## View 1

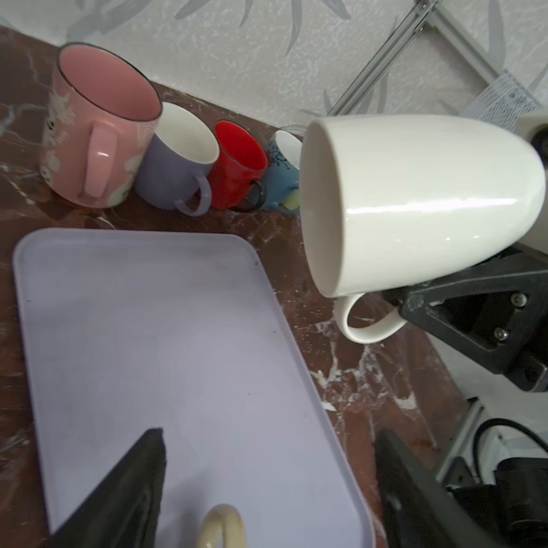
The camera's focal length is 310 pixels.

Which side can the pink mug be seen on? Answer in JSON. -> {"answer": "left"}
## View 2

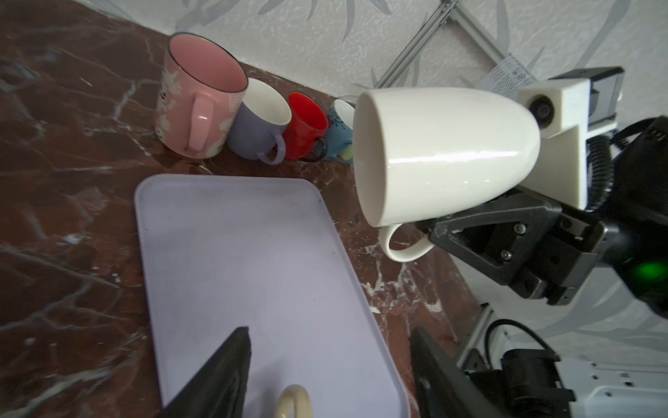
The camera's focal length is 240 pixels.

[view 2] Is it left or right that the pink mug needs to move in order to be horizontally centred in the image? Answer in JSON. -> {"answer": "right"}
